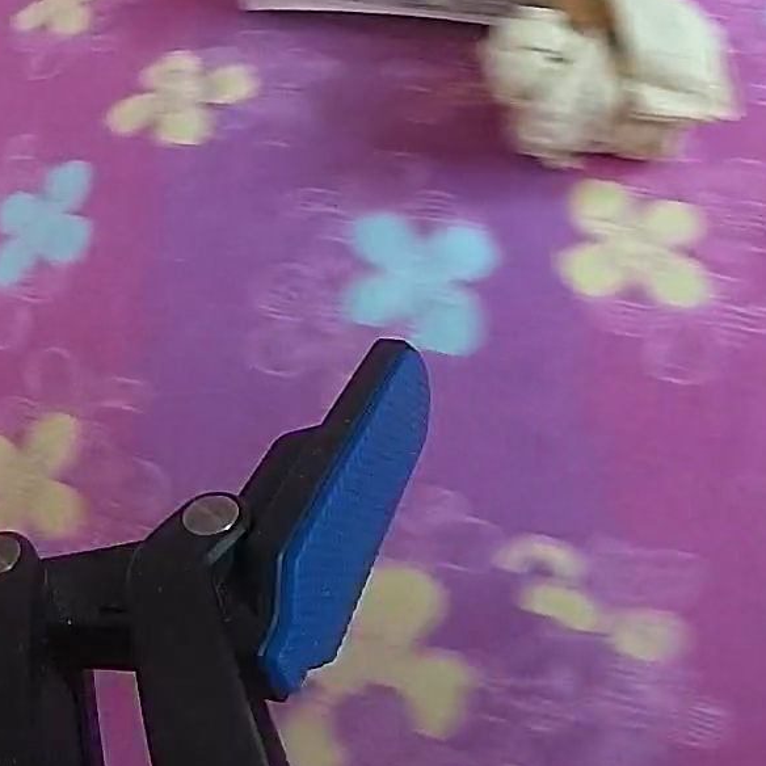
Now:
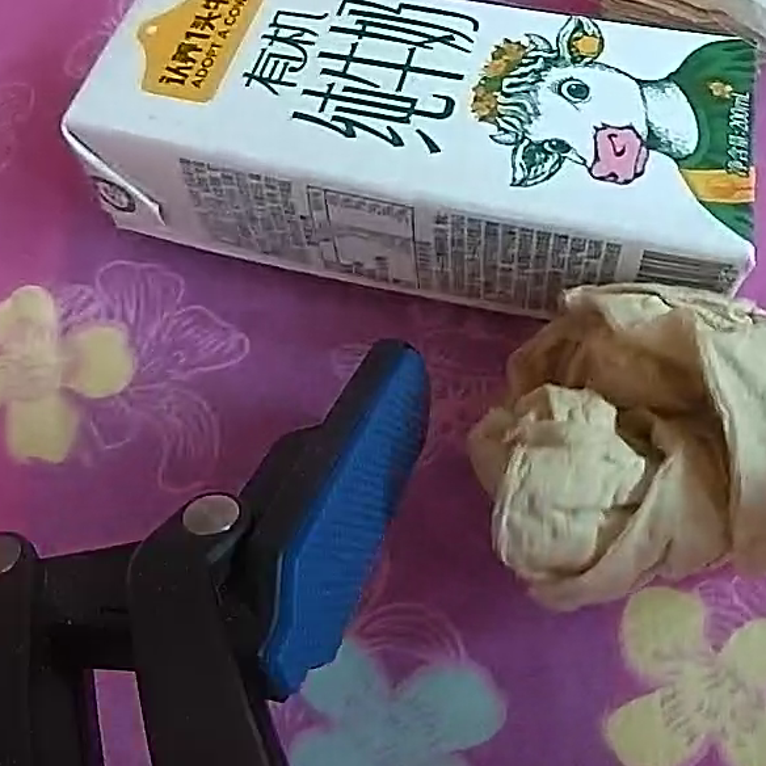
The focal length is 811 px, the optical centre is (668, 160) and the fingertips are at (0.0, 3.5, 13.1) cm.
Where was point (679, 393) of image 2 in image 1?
[594, 7]
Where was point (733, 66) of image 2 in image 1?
out of view
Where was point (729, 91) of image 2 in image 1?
out of view
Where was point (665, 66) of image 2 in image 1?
out of view
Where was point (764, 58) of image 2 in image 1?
out of view
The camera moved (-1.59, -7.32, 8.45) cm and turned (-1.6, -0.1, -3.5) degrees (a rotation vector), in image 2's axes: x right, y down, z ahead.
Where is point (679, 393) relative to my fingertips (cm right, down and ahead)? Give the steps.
Same point in image 1: (594, 7)
Lens distortion: small
Corrected for the turn = (594, 7) rotated by (1.6, 0.1, 3.5) degrees = (605, -21)
Disparity in y = -21 − 393 = -414 px
Pixels from centre = -21 − 160 = -181 px
Depth = (focal length × move down − pixels from centre × move ahead) ÷ disparity = (811 × (-7.32) − (-181) × 8.45) ÷ (-414) = (-5936.52 − (-1529.45)) ÷ (-414) = -4407.07 ÷ (-414) = 10.6 cm
Right of the camera = (x − centre x) × depth ÷ focal length = (679 − 668) × 10.6 ÷ 811 = 0.1 cm
Down from the camera = (y − centre y) × depth ÷ focal length = (393 − 160) × 10.6 ÷ 811 = 3.0 cm
Offset = (right, down, depth) − fingertips = (0.1, 3.0, 10.6) − (0.0, 3.5, 13.1) = (0.1, -0.5, -2.5) cm
Between the fingers? yes
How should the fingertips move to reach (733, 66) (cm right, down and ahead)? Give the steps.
Same point in image 1: out of view, so can't triangulate
Depth ≈ 14.1 cm
Right of the camera = (x − centre x) × depth ÷ focal length = (733 − 668) × 14.1 ÷ 811 = 1.1 cm
Down from the camera = (y − centre y) × depth ÷ focal length = (66 − 160) × 14.1 ÷ 811 = -1.6 cm
Offset = (right, down, depth) − fingertips = (1.1, -1.6, 14.1) − (0.0, 3.5, 13.1) = (1.1, -5.1, 1.0) cm
Between the fingers? no
